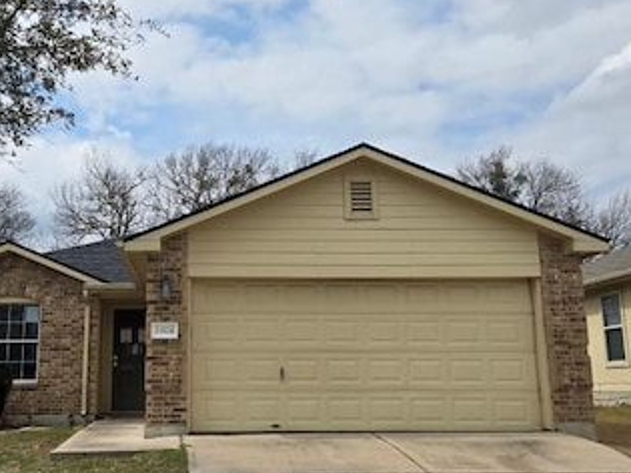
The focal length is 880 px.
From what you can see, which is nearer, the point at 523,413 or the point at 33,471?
the point at 33,471

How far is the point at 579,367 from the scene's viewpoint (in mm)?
12294

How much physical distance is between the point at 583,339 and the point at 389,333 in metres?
2.62

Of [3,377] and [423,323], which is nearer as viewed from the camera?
[423,323]

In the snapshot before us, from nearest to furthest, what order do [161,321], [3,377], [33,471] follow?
1. [33,471]
2. [161,321]
3. [3,377]

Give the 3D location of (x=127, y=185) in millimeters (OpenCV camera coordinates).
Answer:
(-8422, -2280, 38546)

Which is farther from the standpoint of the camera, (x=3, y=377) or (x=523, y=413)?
(x=3, y=377)

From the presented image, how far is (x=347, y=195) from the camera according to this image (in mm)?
12608

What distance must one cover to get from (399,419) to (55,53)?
22.2 ft

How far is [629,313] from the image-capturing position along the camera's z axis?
63.2 feet

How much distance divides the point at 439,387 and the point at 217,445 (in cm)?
325

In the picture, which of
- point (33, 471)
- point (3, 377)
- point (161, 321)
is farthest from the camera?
point (3, 377)

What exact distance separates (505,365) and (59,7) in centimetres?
766

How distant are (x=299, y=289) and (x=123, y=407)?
24.1 ft

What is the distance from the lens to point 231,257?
12196 mm

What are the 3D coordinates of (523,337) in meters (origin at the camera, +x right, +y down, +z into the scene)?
(2.87, 1.39, 12.49)

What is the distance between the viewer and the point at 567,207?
4205 cm

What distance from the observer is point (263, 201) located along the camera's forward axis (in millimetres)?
12423

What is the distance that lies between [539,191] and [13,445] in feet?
108

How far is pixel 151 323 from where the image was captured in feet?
38.6

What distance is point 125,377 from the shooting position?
1825 cm

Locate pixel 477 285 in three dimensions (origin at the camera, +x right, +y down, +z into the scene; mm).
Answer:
(2260, 681, 12566)

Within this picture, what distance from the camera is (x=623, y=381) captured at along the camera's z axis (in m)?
19.5
